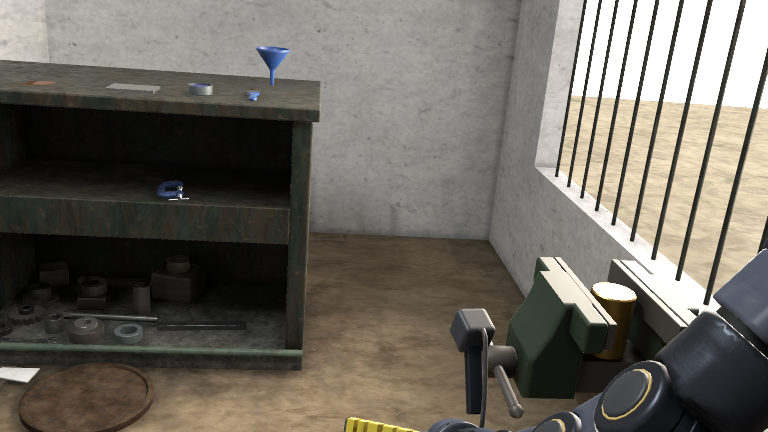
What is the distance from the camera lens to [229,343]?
91.29 inches

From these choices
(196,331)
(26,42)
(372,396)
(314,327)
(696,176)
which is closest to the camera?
(372,396)

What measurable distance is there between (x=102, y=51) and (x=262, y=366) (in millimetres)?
1785

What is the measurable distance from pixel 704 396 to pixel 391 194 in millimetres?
3217

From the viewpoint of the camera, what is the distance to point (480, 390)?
0.488 m

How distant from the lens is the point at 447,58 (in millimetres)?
3322

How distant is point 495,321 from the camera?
276.0 cm

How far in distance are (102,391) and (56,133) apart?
101.0cm

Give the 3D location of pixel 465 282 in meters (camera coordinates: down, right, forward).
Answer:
(0.300, 0.367, 3.102)

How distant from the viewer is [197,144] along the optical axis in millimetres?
2584

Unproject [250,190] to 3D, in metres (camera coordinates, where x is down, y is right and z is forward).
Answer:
(-0.089, -0.464, 2.391)

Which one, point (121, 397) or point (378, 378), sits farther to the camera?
point (378, 378)

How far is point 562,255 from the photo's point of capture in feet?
8.470

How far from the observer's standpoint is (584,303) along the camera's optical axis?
589mm

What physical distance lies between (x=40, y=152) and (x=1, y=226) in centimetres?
54.4

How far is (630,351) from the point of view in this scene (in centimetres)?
64.6

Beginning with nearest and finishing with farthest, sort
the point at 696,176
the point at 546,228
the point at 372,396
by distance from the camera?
the point at 372,396
the point at 546,228
the point at 696,176

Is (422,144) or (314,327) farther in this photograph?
(422,144)

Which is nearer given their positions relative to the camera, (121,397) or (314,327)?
(121,397)

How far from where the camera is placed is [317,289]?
2911 millimetres

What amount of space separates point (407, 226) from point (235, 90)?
5.103ft

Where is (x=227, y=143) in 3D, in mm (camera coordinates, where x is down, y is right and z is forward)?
(-273, -589, 2593)

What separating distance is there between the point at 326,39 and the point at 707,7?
6.117ft
